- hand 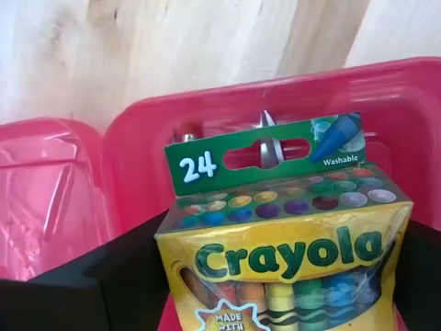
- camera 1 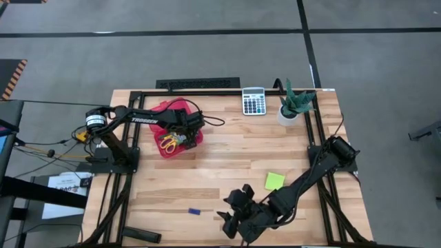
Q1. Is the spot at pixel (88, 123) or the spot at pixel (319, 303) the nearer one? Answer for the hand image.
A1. It looks like the spot at pixel (319, 303) is nearer.

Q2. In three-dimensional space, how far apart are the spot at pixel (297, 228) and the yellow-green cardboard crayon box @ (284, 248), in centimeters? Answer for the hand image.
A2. Estimated: 0.6 centimeters.

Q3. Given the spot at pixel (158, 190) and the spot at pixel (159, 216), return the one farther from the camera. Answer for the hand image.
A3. It would be the spot at pixel (158, 190).

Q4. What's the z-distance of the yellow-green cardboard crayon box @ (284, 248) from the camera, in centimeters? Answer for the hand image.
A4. Approximately 7.8 centimeters.

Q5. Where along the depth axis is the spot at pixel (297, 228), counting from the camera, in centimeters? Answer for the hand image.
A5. Maybe 7.7 centimeters.

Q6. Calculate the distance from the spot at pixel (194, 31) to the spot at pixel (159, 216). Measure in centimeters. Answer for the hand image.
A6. The distance is about 9.5 centimeters.

